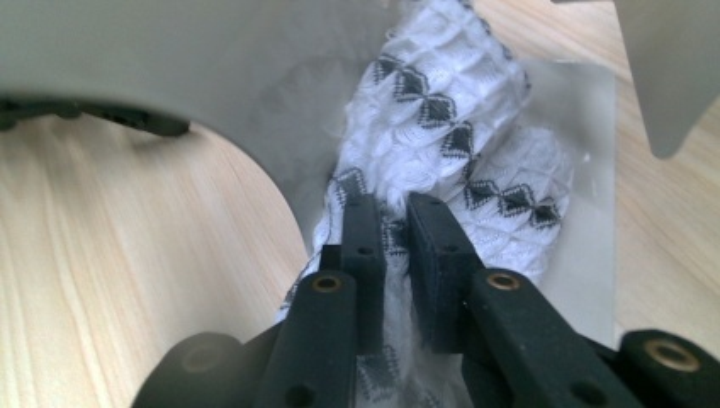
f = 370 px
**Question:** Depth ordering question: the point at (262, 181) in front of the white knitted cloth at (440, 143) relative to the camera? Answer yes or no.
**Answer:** No.

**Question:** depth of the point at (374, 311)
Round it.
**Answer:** It's 8 centimeters away.

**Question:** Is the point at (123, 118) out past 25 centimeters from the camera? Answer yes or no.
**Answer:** No.

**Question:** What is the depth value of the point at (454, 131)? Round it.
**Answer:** I'd say 11 centimeters.

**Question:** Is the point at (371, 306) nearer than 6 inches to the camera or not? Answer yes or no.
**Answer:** Yes.

